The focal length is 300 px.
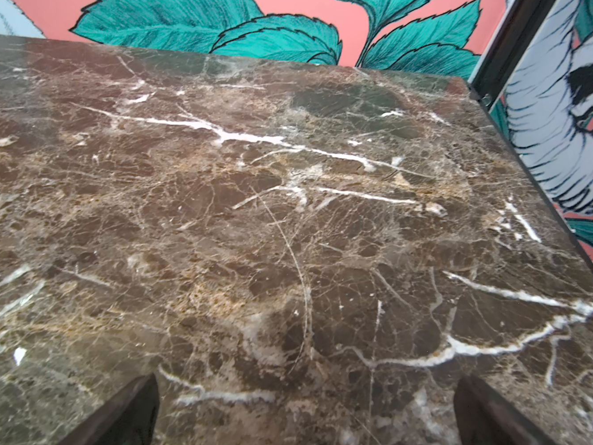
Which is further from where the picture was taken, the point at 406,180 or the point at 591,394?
the point at 406,180

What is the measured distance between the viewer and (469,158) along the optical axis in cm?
28.4

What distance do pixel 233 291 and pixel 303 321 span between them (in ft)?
0.151

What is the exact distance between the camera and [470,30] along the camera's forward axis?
381 millimetres

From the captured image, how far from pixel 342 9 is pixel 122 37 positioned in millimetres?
280

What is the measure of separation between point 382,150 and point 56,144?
0.910ft

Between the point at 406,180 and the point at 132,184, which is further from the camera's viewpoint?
the point at 406,180

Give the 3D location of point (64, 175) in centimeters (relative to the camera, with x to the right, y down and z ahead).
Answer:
(-17.5, -3.3, 23.1)

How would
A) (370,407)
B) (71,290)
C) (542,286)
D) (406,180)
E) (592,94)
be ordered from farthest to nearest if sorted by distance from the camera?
(592,94), (406,180), (542,286), (71,290), (370,407)

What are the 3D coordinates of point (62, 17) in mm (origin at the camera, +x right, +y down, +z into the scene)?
(-284, -234, 370)

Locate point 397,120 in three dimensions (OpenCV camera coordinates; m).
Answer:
(0.106, -0.100, 0.311)

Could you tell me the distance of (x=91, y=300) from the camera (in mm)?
177

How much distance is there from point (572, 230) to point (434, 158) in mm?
164

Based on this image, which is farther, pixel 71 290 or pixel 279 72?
pixel 279 72

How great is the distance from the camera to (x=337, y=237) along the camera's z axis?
217 mm

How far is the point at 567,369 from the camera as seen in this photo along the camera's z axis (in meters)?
0.174

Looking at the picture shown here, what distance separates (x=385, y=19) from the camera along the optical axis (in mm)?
373

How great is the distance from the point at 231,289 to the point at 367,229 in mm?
105

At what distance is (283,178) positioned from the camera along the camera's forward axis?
0.810 ft

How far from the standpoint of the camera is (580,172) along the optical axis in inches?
11.64

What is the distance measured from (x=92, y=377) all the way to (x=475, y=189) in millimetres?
297

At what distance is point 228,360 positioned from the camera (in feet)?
0.536

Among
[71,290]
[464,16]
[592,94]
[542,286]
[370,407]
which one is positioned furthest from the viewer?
[464,16]
